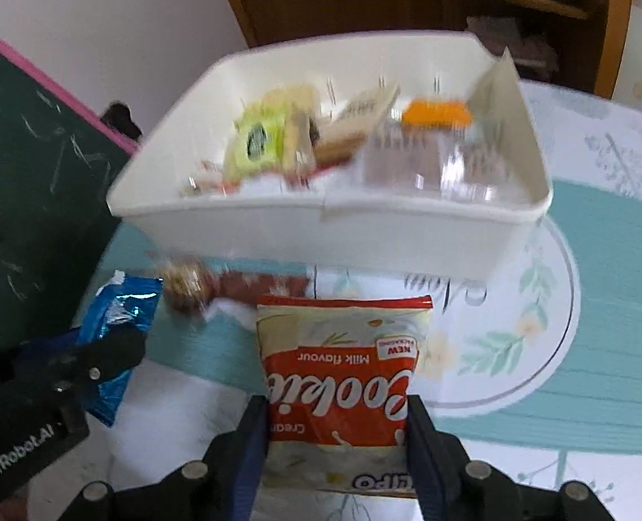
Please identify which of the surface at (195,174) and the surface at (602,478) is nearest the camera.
surface at (602,478)
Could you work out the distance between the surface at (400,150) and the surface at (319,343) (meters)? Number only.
0.107
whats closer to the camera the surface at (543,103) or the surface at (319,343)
surface at (319,343)
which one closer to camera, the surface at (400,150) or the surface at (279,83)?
surface at (400,150)
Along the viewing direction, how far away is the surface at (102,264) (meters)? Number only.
0.342
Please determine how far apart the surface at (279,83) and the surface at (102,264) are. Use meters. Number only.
0.290
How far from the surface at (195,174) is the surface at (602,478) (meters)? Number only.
0.427
